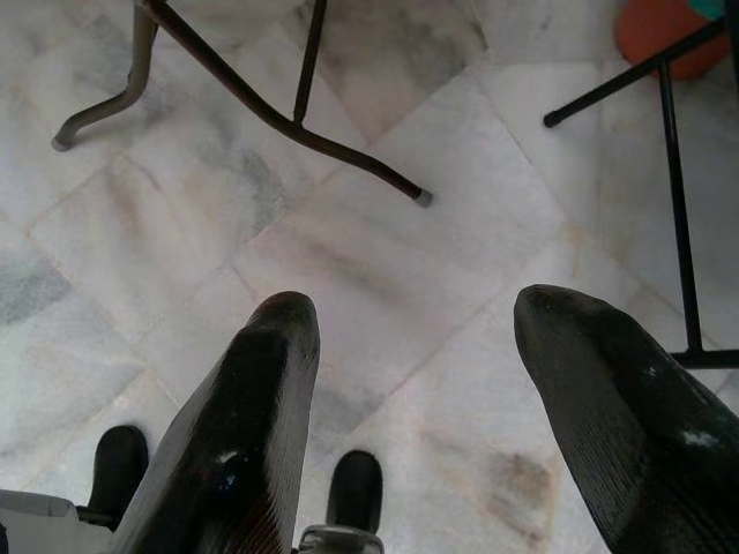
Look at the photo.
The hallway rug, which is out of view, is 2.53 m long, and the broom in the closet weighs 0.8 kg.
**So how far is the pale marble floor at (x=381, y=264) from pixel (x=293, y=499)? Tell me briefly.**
The Euclidean distance from the pale marble floor at (x=381, y=264) to pixel (x=293, y=499) measures 650 mm.

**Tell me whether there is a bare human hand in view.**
No, there is no bare human hand in view.

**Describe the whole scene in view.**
Two dark, ribbed gripper fingers point down over a pale marble tiled floor with grey and brownish markings. Thin dark legs of what look like furniture stand at the top left and on the right. Part of a rounded orange object with a bit of green shows in the top right corner.

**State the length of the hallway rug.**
The hallway rug is 2.53 m long.

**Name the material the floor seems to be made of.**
Marble or marble-like stone

